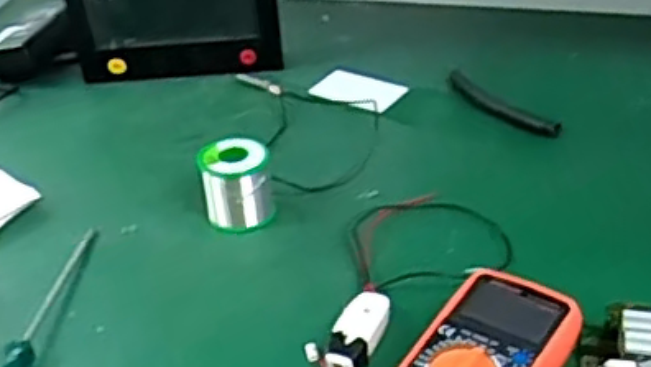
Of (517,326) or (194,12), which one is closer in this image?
(517,326)

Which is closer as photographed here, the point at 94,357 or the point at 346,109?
the point at 94,357

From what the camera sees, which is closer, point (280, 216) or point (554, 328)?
point (554, 328)

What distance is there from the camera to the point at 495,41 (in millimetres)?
1068

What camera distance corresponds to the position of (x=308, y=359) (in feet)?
2.00

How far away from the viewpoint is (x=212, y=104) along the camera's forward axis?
2.996 ft

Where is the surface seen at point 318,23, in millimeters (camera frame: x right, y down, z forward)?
(-8, -185, 1080)

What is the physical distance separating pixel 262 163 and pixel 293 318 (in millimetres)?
137

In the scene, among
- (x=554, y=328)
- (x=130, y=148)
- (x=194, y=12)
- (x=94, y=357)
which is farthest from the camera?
(x=194, y=12)

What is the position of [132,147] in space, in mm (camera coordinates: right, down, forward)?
(-172, -32, 846)

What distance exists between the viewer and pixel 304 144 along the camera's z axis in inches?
32.30

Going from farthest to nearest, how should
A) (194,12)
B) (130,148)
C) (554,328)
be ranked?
(194,12)
(130,148)
(554,328)

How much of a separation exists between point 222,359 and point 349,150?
9.84 inches

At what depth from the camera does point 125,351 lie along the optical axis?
633mm

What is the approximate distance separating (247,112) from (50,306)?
295mm

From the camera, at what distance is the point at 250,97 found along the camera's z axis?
915mm

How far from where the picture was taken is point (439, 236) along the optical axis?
72.8cm

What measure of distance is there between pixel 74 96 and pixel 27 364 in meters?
0.38

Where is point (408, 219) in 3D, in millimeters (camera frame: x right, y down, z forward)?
(68, 29, 745)

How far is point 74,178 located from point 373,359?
34.2 cm

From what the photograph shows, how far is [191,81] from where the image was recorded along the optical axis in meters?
0.95

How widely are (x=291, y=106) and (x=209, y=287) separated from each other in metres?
0.26

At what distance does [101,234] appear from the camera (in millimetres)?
742
